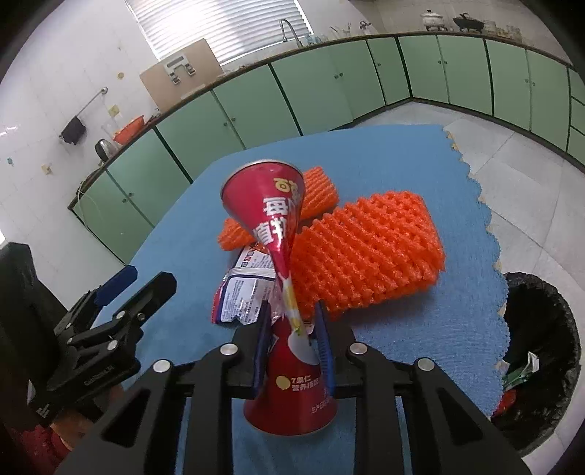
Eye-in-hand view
### Next: depth of the spot at pixel (335, 361) minus depth of the spot at pixel (155, 418). Answer in a sentence.
Along the optical axis, the spot at pixel (335, 361) is offset behind the spot at pixel (155, 418) by 1.3 inches.

### Along the viewing direction, how far away is the spot at pixel (151, 130)? Answer in a sentence.
The spot at pixel (151, 130) is at a depth of 41.4 inches.

### I want to know how far the spot at pixel (197, 227) is from the camera. Answer in a sentence.
The spot at pixel (197, 227) lies at roughly 13.3 inches from the camera.

### Which is closest to the camera between the spot at pixel (215, 185) and the spot at pixel (452, 284)? Answer in a sentence.
Measured from the camera, the closer of the spot at pixel (215, 185) and the spot at pixel (452, 284) is the spot at pixel (452, 284).

### Q: distance between the spot at pixel (116, 134) and the spot at pixel (452, 284)? Answer in a sentence.
The Euclidean distance from the spot at pixel (116, 134) to the spot at pixel (452, 284) measures 65.4 inches.

### Taking 70 inches as the threshold, is the spot at pixel (116, 134) beyond it from the camera?
No

### Can you measure the spot at pixel (151, 130) to the spot at pixel (197, 227)? Answer in a sentence.
Taking depth into account, the spot at pixel (151, 130) and the spot at pixel (197, 227) are 48.8 inches apart.

